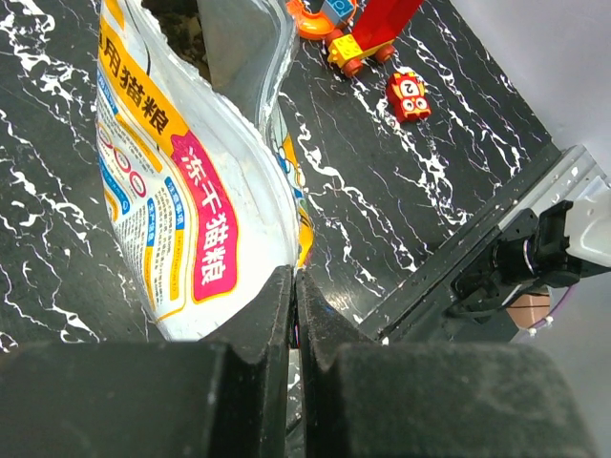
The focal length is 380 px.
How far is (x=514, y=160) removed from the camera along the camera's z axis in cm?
59.4

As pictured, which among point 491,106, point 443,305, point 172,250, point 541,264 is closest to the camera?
point 172,250

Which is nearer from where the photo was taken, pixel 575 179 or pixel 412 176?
pixel 412 176

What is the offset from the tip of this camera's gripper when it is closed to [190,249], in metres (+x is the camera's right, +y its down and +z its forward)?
(-0.047, -0.010, 0.020)

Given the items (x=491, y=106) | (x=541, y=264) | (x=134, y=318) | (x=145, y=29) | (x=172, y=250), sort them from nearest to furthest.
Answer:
(x=145, y=29) < (x=172, y=250) < (x=134, y=318) < (x=541, y=264) < (x=491, y=106)

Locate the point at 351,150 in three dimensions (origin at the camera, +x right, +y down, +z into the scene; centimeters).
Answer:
(7.2, -11.1, 50.6)

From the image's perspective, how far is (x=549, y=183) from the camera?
23.88 inches

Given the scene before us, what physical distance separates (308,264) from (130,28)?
0.334 metres

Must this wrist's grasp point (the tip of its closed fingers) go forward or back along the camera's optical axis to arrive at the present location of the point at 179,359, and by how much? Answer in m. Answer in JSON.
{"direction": "back", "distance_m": 0.116}

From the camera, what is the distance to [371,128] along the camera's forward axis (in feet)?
1.717

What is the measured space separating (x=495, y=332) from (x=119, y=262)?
19.19 inches

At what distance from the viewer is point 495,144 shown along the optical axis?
23.21 inches

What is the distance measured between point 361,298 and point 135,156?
1.113 ft

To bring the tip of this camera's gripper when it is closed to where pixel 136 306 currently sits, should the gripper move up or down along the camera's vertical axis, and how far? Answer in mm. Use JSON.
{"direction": "down", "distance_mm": 59}

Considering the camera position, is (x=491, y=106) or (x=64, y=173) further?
(x=491, y=106)

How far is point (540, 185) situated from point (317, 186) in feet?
1.277

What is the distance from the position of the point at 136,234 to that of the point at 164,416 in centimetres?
18.3

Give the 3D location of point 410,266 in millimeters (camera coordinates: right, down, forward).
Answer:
(147, 46, 493)

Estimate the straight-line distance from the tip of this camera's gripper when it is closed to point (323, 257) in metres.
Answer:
0.312

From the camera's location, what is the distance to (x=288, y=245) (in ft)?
0.460

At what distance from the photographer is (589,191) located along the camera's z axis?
632mm

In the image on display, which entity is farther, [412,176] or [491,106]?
[491,106]

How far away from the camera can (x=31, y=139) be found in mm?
389

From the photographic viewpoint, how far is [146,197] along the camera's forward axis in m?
0.191

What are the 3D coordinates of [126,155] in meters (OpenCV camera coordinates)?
(-0.089, -0.040, 0.193)

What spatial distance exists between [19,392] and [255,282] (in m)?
0.114

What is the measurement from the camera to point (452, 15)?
62.4 centimetres
